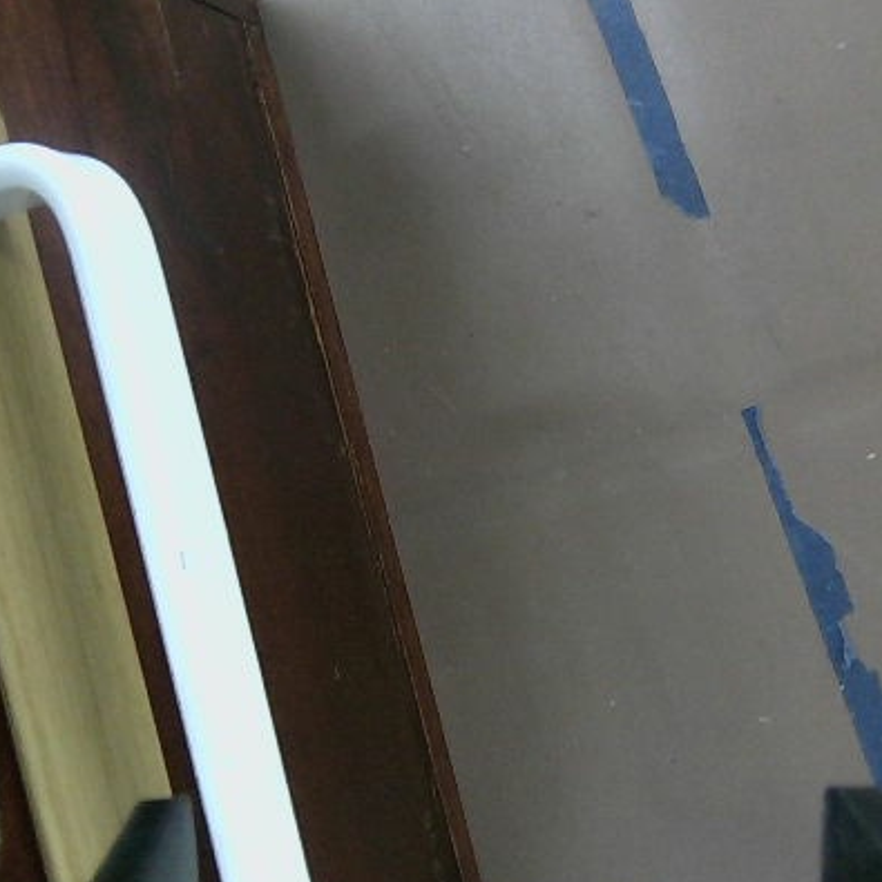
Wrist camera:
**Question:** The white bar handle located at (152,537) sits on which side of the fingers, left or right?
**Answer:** Left.

